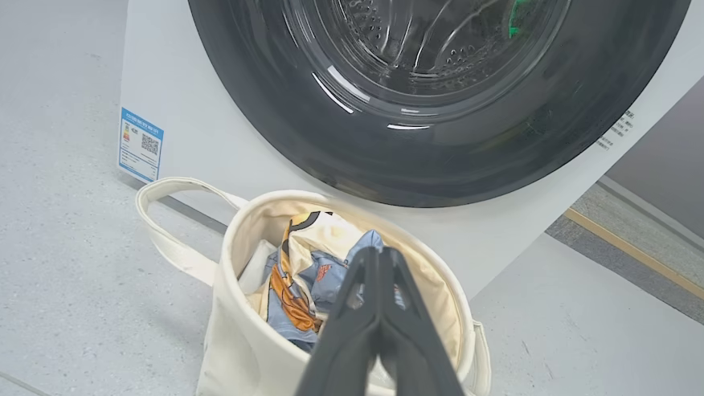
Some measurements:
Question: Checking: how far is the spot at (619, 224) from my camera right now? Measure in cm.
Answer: 124.0 centimeters

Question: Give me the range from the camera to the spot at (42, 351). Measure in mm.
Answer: 465 millimeters

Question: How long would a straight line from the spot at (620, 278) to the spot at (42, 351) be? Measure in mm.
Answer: 1469 millimeters

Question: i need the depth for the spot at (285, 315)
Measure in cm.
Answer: 43.6 centimeters

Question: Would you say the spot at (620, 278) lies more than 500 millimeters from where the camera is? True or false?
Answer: true

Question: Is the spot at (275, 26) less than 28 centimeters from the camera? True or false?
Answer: false

